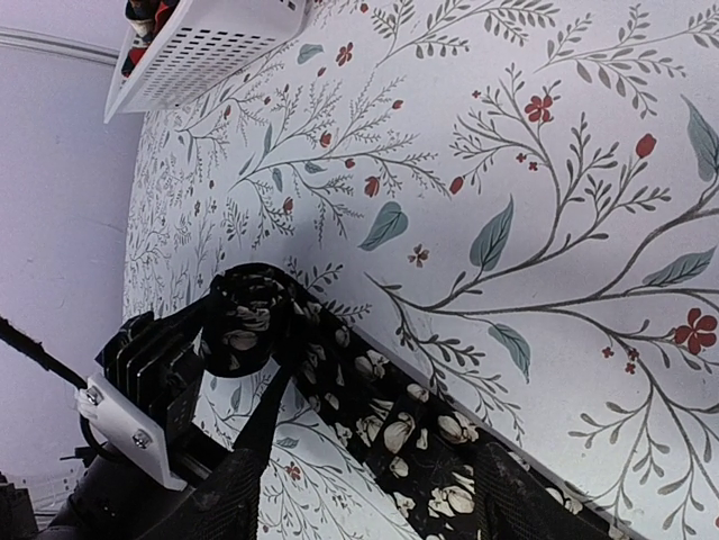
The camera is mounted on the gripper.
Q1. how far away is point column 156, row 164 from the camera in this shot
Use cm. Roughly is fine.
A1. 52 cm

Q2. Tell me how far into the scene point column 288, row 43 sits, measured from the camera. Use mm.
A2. 277 mm

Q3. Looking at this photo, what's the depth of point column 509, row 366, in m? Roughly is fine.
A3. 0.15 m

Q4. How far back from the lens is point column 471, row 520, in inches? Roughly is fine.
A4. 6 in

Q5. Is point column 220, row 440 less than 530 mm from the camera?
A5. yes

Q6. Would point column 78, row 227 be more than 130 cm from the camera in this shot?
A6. no

